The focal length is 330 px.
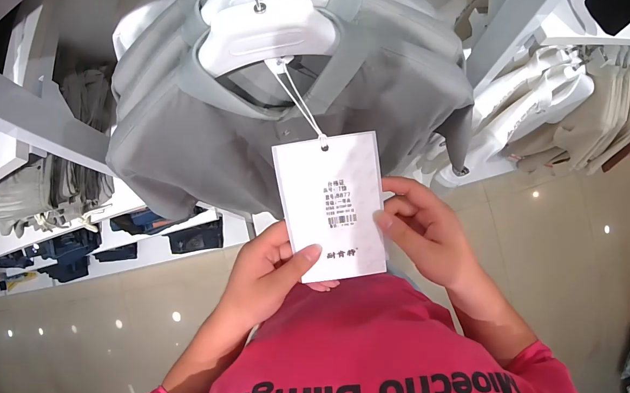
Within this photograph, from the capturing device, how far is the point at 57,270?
49.15 inches

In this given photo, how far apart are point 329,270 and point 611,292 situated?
182.3 centimetres

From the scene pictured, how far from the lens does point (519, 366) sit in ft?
0.92

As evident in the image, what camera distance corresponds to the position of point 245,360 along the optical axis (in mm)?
268

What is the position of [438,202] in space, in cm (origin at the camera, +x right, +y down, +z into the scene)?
(10.7, 0.5, 27.7)

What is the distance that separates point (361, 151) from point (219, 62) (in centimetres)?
14.3

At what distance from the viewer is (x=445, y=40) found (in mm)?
330

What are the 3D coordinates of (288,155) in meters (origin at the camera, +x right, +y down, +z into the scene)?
(-0.023, -0.035, 0.281)

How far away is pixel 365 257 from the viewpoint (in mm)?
311

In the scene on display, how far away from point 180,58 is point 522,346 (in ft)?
1.58

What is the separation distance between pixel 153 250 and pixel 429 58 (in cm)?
136.9

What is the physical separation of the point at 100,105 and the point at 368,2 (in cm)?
60.0

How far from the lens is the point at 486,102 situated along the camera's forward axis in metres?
0.60

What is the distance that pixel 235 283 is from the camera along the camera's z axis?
29.0 centimetres

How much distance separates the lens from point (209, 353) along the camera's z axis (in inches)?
11.84

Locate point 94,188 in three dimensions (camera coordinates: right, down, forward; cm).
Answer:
(-46.5, -1.6, 58.9)

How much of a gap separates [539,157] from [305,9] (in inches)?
51.32

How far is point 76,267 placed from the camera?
4.135 ft
